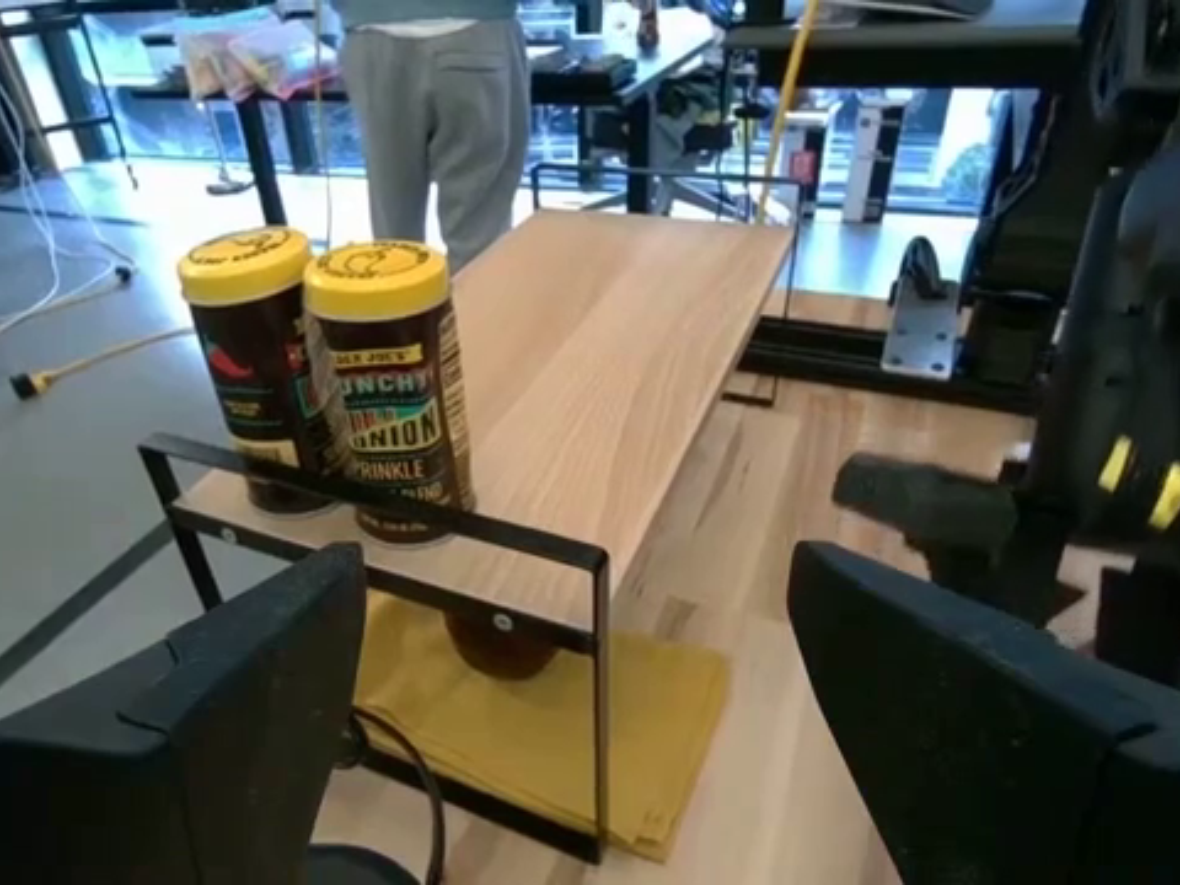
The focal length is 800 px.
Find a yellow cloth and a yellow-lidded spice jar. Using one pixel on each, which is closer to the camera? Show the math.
Yellow cloth: pixel (497, 733), depth: about 40.2 cm
Yellow-lidded spice jar: pixel (242, 271), depth: about 27.2 cm
Depths: 27.2 < 40.2
Answer: yellow-lidded spice jar
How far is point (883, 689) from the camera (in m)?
0.084
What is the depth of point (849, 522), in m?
0.522
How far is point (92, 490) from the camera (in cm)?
195.5
